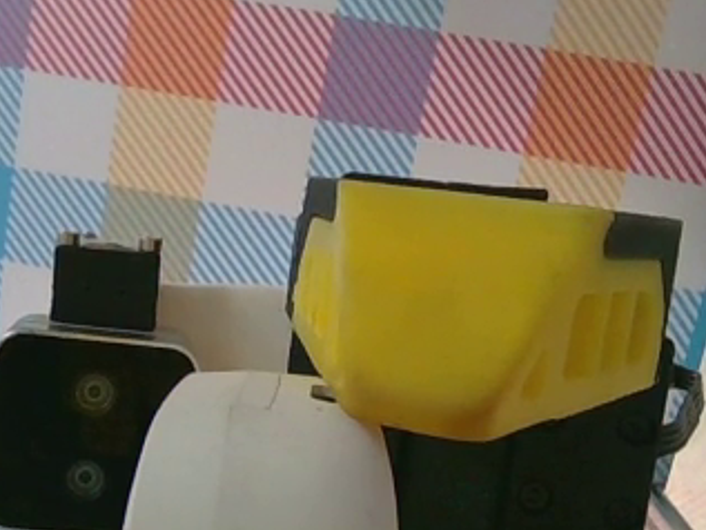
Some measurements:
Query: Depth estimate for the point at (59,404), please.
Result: around 167 millimetres
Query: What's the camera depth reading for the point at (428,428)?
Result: around 92 millimetres
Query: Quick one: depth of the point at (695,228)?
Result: around 770 millimetres
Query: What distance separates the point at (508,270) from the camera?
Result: around 105 millimetres
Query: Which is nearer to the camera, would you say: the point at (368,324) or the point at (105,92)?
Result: the point at (368,324)
